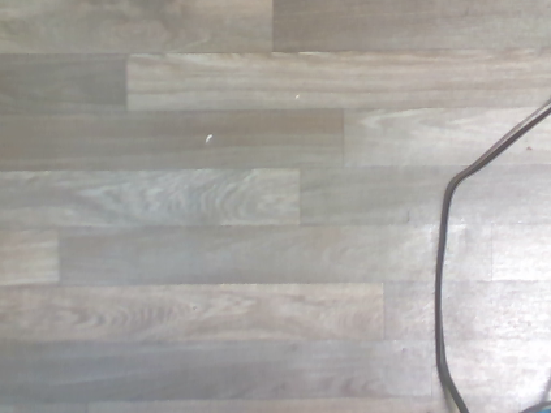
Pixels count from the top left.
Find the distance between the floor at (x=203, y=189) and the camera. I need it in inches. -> About 35.4 inches.
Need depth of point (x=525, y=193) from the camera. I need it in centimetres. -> Looks like 90.1 centimetres.
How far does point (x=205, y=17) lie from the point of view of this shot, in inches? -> Looks like 34.9 inches.
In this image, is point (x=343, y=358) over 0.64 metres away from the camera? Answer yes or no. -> yes
